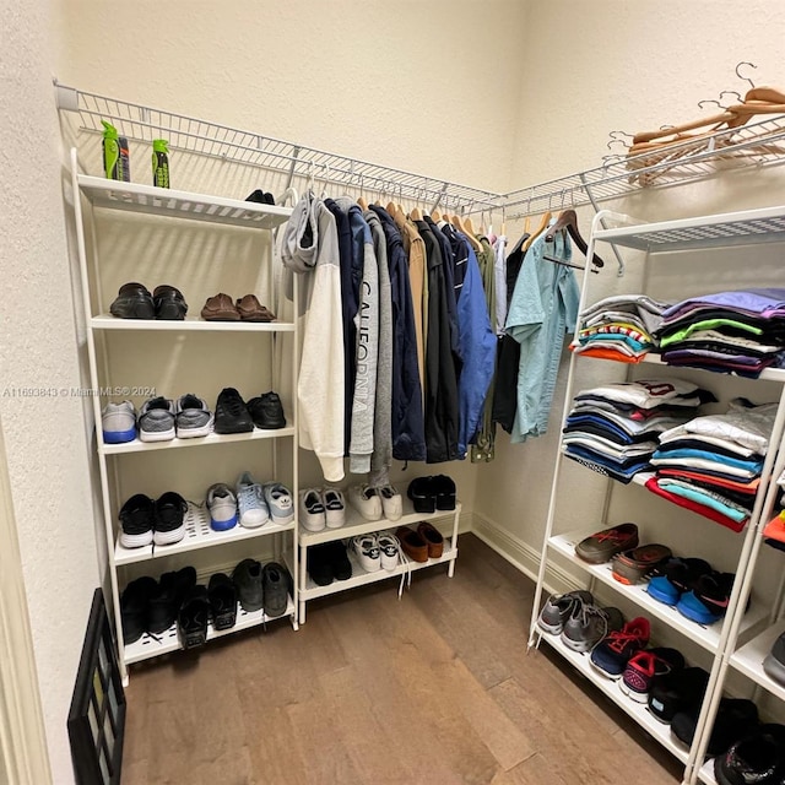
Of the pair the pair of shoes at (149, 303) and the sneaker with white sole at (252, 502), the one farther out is the sneaker with white sole.
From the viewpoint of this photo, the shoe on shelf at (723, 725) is 4.1 ft away.
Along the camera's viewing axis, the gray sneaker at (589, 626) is 5.1 ft out.
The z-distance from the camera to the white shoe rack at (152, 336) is 5.2 ft.
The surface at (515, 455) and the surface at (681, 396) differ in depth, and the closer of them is the surface at (681, 396).
